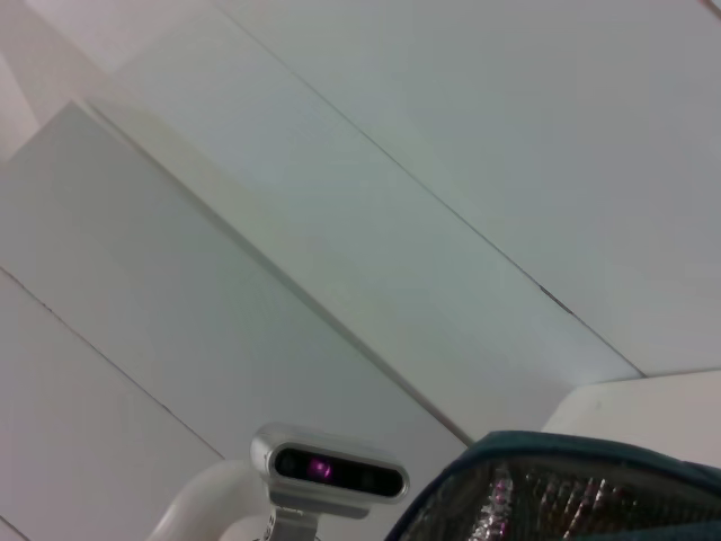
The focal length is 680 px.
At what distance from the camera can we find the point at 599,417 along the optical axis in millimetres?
779

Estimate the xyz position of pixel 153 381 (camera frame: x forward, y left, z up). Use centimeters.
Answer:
(135.8, 42.4, -21.3)

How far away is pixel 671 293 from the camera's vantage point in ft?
2.014

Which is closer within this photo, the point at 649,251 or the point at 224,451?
the point at 649,251

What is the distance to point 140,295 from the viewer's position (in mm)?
1366

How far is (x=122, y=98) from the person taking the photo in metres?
1.177

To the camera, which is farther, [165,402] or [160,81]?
[165,402]

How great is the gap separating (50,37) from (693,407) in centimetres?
112.5

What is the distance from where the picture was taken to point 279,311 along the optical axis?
55.42 inches

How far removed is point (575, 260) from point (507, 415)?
21.50 inches

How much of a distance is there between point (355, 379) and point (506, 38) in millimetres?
1002

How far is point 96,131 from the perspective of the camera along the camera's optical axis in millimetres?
1375

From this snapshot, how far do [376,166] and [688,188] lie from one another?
36.1 centimetres

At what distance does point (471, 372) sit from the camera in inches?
43.48

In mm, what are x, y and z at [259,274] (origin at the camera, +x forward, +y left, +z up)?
(1406, 224, -1)

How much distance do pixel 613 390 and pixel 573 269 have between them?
195 millimetres

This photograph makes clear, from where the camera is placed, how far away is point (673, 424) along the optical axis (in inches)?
25.69

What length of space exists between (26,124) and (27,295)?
63.8cm

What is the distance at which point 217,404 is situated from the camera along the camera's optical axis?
1.375 meters

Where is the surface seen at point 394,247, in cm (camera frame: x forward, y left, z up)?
(92.1, -3.6, 3.6)

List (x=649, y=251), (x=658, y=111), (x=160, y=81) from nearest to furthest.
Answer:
1. (x=658, y=111)
2. (x=649, y=251)
3. (x=160, y=81)

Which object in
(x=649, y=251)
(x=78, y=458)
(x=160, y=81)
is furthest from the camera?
(x=78, y=458)

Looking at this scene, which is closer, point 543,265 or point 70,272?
point 543,265
